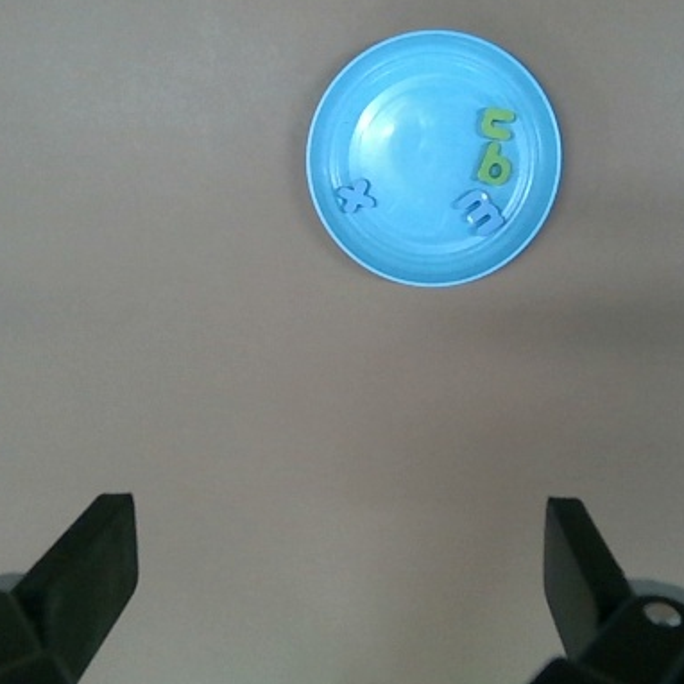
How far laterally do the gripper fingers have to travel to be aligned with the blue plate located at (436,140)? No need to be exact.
Right: 52 mm.
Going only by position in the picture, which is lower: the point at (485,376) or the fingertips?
The fingertips.
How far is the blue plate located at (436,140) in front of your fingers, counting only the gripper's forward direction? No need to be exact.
409 mm.
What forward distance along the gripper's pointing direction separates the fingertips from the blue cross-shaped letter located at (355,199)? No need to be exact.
413 mm.
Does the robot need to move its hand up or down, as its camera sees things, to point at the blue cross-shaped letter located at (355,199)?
Up.
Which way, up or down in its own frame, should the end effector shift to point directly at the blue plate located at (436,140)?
Up.
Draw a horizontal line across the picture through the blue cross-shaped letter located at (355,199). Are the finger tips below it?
Yes.
